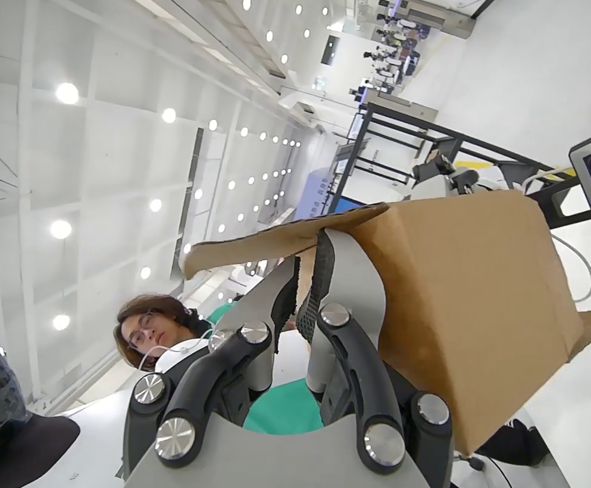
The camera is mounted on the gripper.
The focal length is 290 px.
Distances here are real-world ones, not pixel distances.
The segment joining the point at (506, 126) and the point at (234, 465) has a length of two hundred sixty-five centimetres.
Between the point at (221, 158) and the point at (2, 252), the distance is three hundred forty centimetres.
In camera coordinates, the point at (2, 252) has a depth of two hundred seventy-four centimetres.
